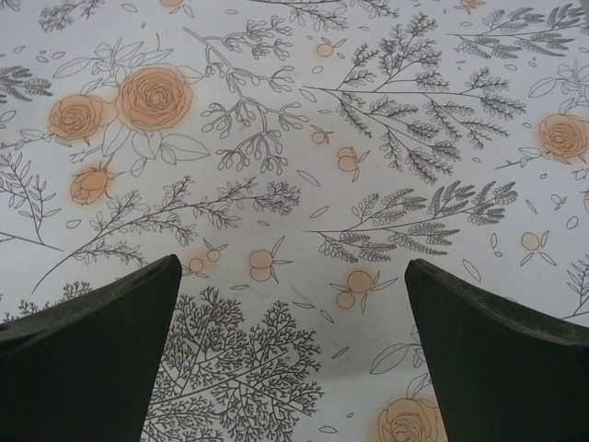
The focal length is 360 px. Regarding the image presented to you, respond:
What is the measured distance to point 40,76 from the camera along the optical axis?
192 mm

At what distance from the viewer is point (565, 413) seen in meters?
0.064

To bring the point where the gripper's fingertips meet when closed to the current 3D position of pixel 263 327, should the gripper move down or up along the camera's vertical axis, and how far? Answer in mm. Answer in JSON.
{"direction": "down", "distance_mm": 30}

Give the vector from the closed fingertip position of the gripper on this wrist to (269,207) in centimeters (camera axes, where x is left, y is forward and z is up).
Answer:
(1.2, 2.9, 2.5)

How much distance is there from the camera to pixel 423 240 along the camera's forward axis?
0.178 m

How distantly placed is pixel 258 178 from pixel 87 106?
0.323 ft

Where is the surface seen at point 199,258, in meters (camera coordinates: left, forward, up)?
(0.046, 0.171, -0.018)

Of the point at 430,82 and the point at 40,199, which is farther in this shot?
the point at 430,82

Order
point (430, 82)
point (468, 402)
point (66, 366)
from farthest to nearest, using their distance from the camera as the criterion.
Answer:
point (430, 82) > point (468, 402) > point (66, 366)

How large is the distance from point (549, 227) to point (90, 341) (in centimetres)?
20.4

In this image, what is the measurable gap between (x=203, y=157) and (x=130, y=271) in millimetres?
65

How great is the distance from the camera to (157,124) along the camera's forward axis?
18.8cm

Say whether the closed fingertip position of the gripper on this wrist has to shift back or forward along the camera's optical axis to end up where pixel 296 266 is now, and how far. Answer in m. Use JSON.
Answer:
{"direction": "forward", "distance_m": 0.023}

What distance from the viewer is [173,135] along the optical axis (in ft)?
0.611

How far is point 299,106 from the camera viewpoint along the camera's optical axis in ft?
0.636

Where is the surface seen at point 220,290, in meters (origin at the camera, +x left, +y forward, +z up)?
(0.035, 0.167, -0.033)

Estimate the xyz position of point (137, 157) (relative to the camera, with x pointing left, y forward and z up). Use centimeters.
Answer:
(8.0, 18.2, 3.2)

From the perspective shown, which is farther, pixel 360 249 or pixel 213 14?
pixel 213 14

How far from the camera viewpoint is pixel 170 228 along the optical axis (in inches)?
6.85

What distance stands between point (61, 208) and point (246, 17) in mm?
144

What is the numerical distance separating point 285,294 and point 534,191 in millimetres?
139

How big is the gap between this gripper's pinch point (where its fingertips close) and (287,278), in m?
0.023

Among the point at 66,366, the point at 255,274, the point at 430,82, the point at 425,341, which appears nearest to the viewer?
the point at 66,366

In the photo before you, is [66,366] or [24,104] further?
[24,104]

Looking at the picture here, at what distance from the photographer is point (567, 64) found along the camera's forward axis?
20.8cm

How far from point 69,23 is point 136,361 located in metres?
0.195

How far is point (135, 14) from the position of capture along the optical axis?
205mm
